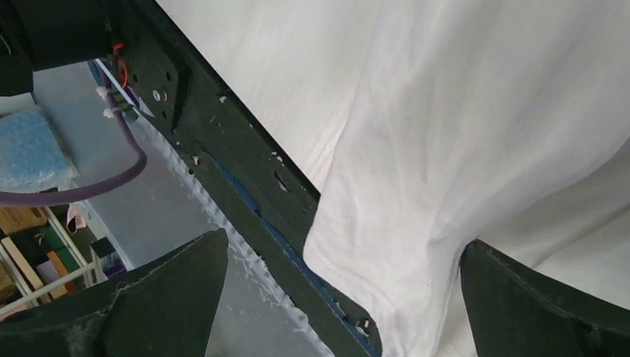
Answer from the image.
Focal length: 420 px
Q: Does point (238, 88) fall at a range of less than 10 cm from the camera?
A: No
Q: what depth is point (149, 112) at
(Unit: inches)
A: It's roughly 13.7 in from the lens.
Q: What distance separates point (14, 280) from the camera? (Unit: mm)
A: It's about 3002 mm away.
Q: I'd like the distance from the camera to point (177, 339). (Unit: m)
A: Depth: 0.108 m.
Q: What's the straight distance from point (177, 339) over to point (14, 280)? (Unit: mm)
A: Estimated: 3592 mm.
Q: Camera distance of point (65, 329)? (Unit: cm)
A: I'd say 6.7 cm.
